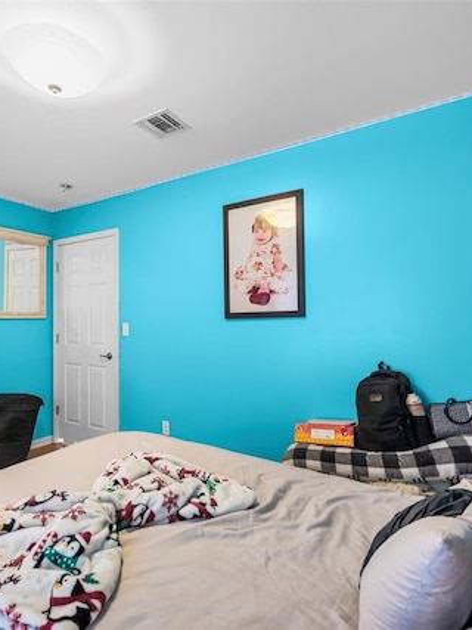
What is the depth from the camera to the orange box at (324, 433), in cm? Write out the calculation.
Edge pixels: (294, 430), (354, 434)
Real size parallel to the image plane: about 36.3 cm
Size in pixels = sqrt((354 - 294)^2 + (434 - 430)^2) = 60 px
Focal length: about 380 px
Depth = focal length * real size / size in pixels = 380 * 36.3 / 60 = 229.9 cm
